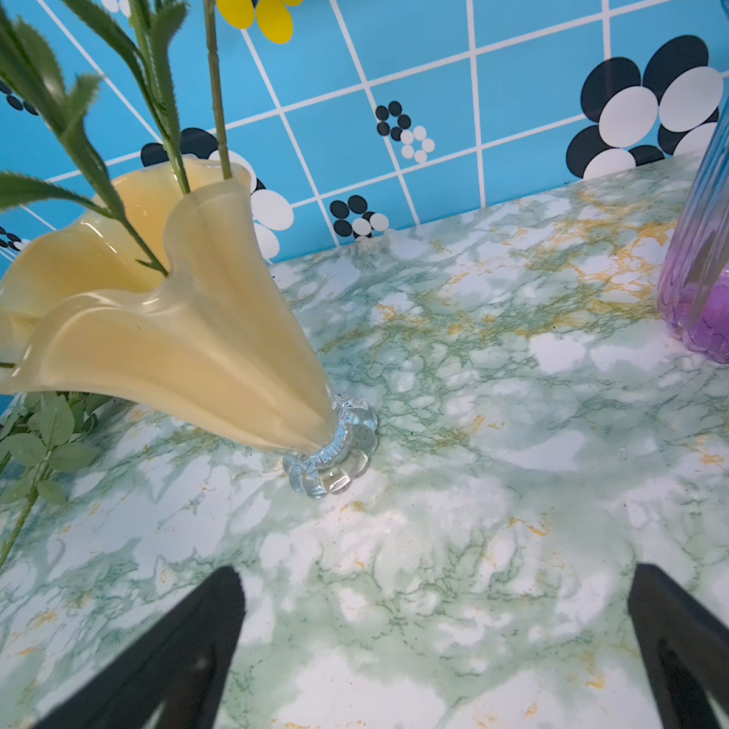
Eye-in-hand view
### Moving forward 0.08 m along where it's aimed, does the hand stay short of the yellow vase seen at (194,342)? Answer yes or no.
yes

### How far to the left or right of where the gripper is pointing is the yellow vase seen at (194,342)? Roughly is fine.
left by 11 cm

